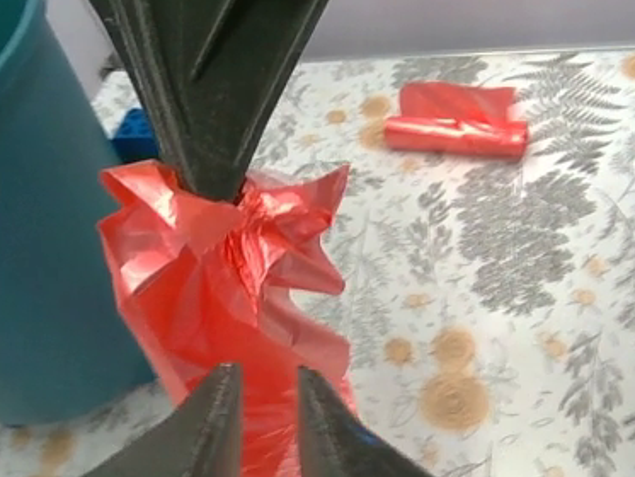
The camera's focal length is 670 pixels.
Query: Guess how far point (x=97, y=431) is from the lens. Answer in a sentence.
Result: The image puts point (x=97, y=431) at a depth of 49.5 centimetres.
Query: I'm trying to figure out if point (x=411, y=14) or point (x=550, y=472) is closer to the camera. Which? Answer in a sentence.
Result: For point (x=411, y=14) versus point (x=550, y=472), closer to the camera is point (x=550, y=472).
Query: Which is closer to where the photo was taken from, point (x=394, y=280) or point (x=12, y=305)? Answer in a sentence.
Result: Between point (x=12, y=305) and point (x=394, y=280), the nearer to the camera turns out to be point (x=12, y=305).
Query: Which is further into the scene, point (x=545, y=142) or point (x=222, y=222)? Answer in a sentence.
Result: Of point (x=545, y=142) and point (x=222, y=222), the one farther from the camera is point (x=545, y=142).
